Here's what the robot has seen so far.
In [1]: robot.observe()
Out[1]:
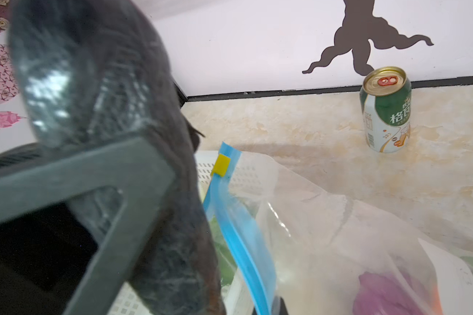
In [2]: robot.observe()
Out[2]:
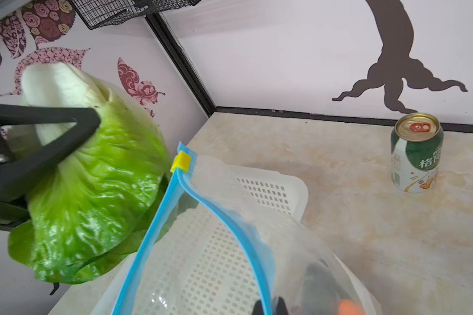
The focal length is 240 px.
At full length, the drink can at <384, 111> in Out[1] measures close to 118 mm.
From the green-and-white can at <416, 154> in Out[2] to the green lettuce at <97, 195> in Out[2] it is 368 mm.
